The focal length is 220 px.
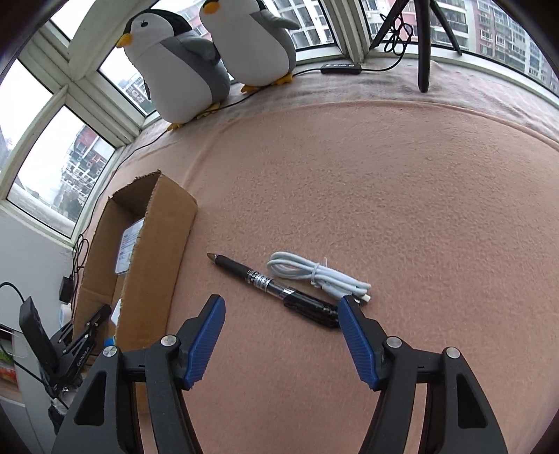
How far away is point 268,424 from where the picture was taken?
0.122 metres

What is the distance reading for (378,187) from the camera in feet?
0.540

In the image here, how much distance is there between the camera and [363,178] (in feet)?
0.569

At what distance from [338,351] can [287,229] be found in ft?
0.345

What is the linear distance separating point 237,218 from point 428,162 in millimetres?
193

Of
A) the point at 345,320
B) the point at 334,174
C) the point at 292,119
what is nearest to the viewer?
the point at 345,320

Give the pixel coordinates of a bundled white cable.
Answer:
(314, 274)

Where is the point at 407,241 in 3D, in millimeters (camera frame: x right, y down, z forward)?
(93, 0, 139)

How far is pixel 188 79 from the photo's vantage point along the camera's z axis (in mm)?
285

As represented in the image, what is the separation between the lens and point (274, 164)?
0.722ft

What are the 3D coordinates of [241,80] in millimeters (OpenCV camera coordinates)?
(-71, -292, 304)

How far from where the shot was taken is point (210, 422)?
13.6cm

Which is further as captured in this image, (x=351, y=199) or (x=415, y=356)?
(x=351, y=199)

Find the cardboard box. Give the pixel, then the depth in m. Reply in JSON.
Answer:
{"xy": [154, 251], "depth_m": 0.177}

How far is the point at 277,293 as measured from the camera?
155 mm

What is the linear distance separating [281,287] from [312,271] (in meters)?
0.026

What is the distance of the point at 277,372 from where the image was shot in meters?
0.139

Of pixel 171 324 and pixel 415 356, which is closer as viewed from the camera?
pixel 415 356

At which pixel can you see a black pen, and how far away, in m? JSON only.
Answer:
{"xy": [276, 288], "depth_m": 0.156}

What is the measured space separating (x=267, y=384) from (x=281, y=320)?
2.09 inches
